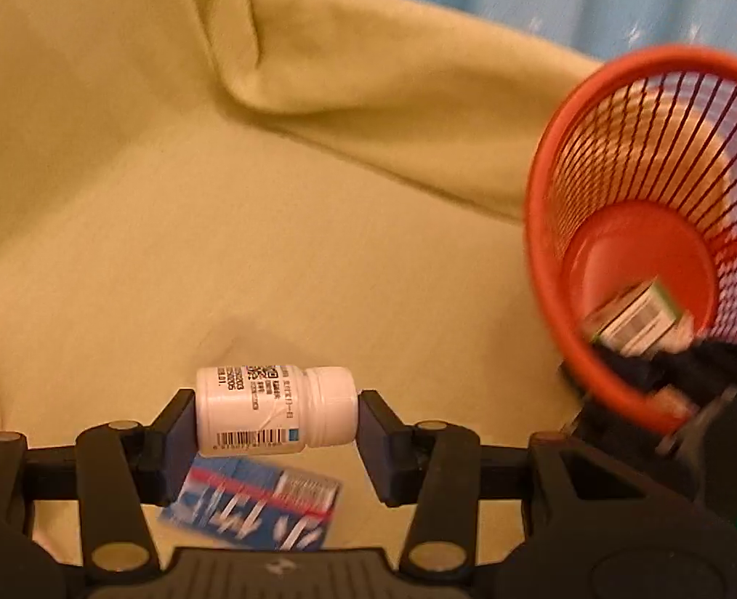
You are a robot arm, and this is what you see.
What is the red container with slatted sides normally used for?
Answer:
It is normally used for holding or storing items, or for collecting waste.
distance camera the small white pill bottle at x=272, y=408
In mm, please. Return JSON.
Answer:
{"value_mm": 131}
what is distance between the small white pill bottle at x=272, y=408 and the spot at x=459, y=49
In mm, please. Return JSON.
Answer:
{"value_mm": 406}
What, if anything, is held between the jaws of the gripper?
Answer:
The gripper is holding a small white plastic bottle with a printed label.
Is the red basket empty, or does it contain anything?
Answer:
The red basket is not empty, as it contains at least one small box.
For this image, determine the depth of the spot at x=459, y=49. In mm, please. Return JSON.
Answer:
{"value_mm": 437}
